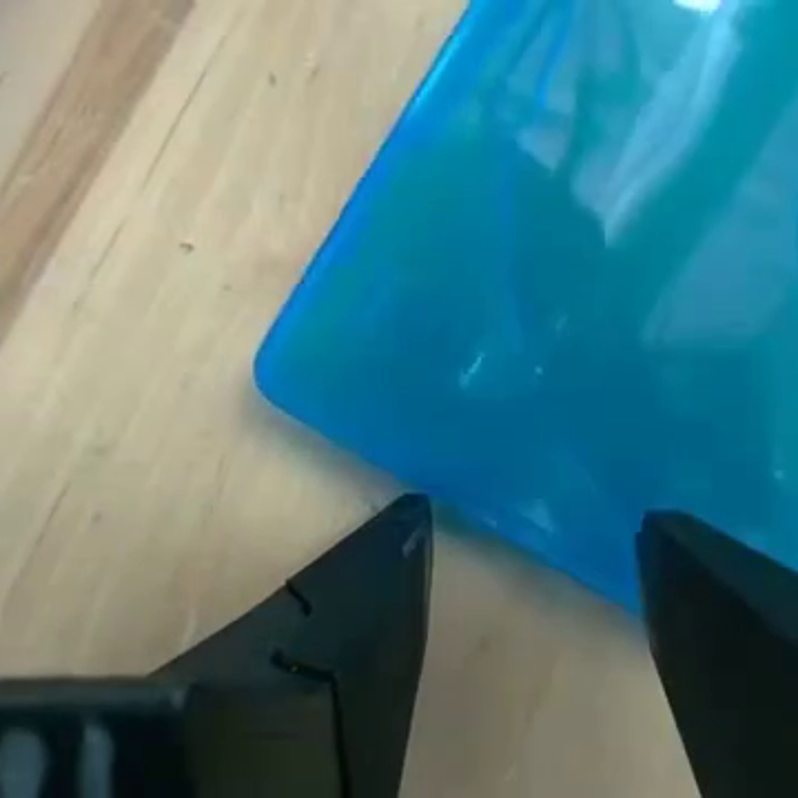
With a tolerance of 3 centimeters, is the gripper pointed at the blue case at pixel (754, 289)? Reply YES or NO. NO
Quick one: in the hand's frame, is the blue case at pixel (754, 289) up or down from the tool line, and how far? up: 3.5 centimeters
